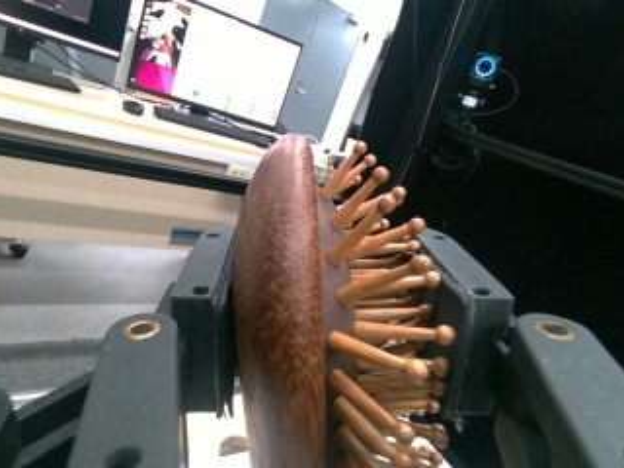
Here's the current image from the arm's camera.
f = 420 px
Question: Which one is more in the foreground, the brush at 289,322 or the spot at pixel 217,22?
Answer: the brush at 289,322

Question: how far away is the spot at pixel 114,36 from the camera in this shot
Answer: around 139 cm

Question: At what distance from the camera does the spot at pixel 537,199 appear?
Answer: around 125 cm

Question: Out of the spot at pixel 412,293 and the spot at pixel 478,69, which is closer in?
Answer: the spot at pixel 412,293

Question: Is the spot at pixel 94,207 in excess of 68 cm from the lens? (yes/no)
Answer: yes

